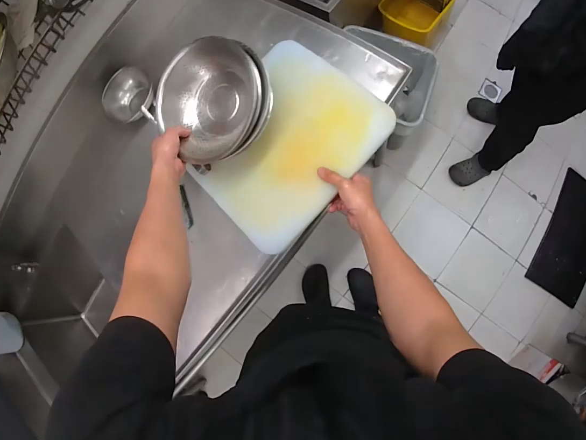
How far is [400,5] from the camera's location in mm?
1468

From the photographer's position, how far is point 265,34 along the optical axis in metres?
0.737

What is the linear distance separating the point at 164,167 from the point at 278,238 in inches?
10.19

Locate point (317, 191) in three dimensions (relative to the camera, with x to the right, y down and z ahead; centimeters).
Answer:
(4.7, -5.4, 63.8)

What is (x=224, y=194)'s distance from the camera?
69.3 cm

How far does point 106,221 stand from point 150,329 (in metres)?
0.600

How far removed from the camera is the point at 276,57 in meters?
0.705

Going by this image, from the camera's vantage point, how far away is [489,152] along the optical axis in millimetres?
1254

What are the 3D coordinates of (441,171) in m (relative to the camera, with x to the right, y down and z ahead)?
(0.684, -0.206, 1.401)

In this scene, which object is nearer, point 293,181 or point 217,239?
point 293,181

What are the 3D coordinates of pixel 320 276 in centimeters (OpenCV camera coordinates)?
(12.2, 26.0, 149.3)

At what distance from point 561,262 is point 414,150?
98.4cm

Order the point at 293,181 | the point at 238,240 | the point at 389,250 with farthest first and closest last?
the point at 238,240
the point at 293,181
the point at 389,250

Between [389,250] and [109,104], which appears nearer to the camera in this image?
[389,250]

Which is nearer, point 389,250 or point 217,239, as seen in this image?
point 389,250

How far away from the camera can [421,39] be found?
131.7cm

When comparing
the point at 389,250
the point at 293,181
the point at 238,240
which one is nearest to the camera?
the point at 389,250

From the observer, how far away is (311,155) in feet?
2.131

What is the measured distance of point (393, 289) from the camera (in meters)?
0.470

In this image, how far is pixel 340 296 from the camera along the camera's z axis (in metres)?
1.466

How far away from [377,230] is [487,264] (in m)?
1.128

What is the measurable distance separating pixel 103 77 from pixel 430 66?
1.090 metres

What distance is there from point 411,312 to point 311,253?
3.585 ft
